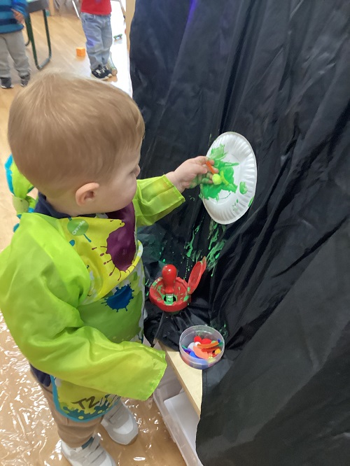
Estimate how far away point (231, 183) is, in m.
0.76
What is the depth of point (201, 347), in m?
0.83
